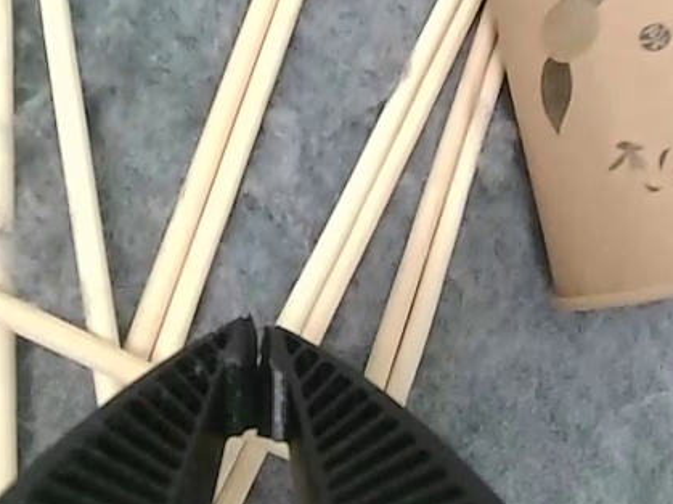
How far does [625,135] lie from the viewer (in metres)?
0.147

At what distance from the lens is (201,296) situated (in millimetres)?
157

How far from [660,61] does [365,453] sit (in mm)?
99

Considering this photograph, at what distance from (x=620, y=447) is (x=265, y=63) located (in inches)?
5.49

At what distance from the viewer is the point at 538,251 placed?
7.72 inches

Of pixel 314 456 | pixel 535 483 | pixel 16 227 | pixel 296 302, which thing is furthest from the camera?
pixel 535 483

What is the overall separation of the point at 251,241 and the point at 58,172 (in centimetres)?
4.3

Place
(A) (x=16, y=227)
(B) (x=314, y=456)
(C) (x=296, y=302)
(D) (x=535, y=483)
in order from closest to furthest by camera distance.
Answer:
(B) (x=314, y=456)
(A) (x=16, y=227)
(C) (x=296, y=302)
(D) (x=535, y=483)

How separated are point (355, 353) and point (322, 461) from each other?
7.3 cm

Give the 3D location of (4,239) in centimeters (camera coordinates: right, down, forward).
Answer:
(-6.5, -0.2, 14.0)

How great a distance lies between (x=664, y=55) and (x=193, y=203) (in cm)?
10.0

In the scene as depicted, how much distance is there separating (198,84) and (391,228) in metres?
0.057

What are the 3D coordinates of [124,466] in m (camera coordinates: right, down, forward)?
(-0.027, 0.027, 0.092)

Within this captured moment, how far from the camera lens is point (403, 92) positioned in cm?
18.0

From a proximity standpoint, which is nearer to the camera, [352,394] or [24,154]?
[352,394]

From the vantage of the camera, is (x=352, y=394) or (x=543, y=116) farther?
(x=543, y=116)

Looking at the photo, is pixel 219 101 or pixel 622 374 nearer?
pixel 219 101

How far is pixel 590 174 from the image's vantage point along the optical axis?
6.02 inches

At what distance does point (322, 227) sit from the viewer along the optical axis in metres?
0.169

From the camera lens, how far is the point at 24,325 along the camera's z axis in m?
0.135

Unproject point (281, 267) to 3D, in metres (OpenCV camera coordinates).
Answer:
(-0.012, 0.003, 0.164)

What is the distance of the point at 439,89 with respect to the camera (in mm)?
185

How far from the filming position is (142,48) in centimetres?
15.6
